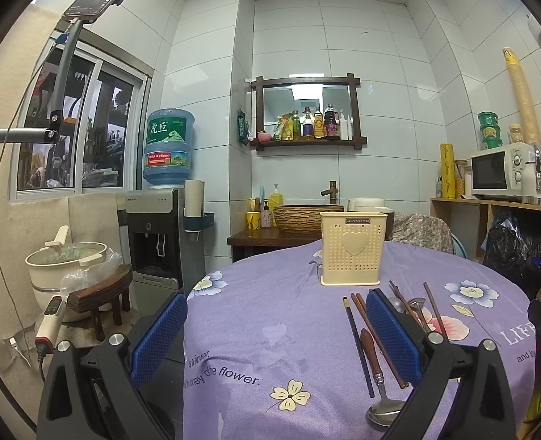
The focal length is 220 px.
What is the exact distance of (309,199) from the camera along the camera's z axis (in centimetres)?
146.0

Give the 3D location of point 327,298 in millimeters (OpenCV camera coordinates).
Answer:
(107, 147, 394)

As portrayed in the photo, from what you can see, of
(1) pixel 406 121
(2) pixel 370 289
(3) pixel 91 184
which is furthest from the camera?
(1) pixel 406 121

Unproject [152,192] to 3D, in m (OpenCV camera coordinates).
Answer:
(-0.539, -0.128, 0.908)

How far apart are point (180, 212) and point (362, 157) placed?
1.162 m

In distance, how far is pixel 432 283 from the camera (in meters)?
0.389

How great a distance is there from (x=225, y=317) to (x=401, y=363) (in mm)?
319

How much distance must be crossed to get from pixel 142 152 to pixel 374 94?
1565 mm

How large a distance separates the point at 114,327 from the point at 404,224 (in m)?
1.231

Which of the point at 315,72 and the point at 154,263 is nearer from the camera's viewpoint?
the point at 154,263

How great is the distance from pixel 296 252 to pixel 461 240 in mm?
1259

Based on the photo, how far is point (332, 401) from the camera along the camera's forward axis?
155mm

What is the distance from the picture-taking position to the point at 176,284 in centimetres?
92.3

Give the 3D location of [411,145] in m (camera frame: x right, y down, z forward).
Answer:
(0.985, -0.537, 1.269)

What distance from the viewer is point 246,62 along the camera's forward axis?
130.8 centimetres

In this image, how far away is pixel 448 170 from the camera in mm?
1044

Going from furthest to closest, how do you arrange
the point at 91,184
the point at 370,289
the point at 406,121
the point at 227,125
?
the point at 406,121
the point at 227,125
the point at 91,184
the point at 370,289

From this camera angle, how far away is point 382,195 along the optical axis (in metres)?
1.357

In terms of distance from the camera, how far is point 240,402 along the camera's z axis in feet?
0.533

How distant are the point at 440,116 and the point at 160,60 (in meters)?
2.041

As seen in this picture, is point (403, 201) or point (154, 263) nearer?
point (154, 263)

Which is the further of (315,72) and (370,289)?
(315,72)

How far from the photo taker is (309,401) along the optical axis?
15.9cm
